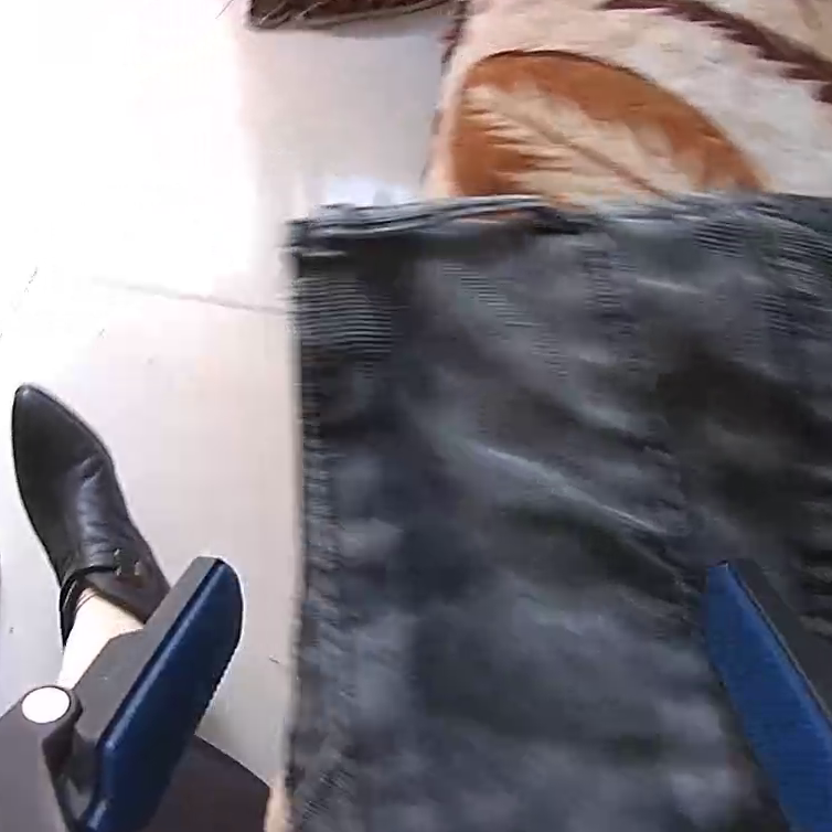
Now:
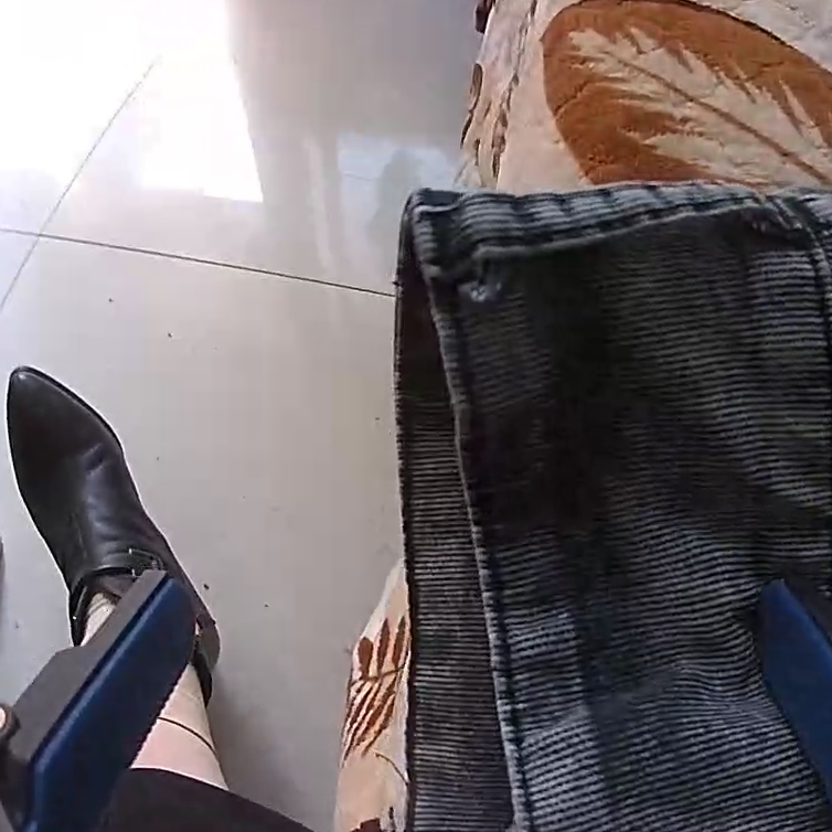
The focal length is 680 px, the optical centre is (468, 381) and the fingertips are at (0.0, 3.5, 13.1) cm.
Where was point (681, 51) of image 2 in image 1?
[562, 98]
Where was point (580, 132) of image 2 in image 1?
[464, 174]
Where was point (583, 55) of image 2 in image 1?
[475, 108]
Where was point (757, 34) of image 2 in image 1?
[631, 78]
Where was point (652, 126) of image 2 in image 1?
[522, 165]
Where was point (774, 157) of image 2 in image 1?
[625, 184]
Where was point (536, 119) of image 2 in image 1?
[442, 163]
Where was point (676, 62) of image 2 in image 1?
[556, 108]
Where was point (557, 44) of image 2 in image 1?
[460, 99]
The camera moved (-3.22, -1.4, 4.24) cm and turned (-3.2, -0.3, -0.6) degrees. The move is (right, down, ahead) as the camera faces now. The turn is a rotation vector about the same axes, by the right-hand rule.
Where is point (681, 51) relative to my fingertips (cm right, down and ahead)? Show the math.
Match in image 1: (562, 98)
Lens distortion: too large to triangulate
Estimated depth ≈ 19.6 cm
Right of the camera ≈ 7.0 cm
Down from the camera ≈ -10.8 cm
Offset = (right, down, depth) - fingertips = (7.0, -10.8, 19.6) - (0.0, 3.5, 13.1) = (7.0, -14.3, 6.5) cm
Would the fingertips close on that exact spot? no
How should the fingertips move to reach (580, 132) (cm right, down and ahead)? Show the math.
Match in image 1: (464, 174)
Lens distortion: small
Without the rotation = (464, 174) rotated by (3.2, 0.3, 0.6) degrees = (470, 132)
Disparity in x = 470 - 580 = -110 px
Pixels from centre = 470 - 468 = 2 px
Depth = (focal length * move right - pixels from centre * move ahead) / disparity = (680 * (-3.22) - 2 * 4.24) / (-110) = (-2189.6 - 8.48) / (-110) = -2198.08 / (-110) = 20.0 cm
Right of the camera ≈ 3.5 cm
Down from the camera ≈ -7.7 cm
Offset = (right, down, depth) - fingertips = (3.5, -7.7, 20.0) - (0.0, 3.5, 13.1) = (3.5, -11.2, 6.9) cm
Would the fingertips close on that exact spot? no
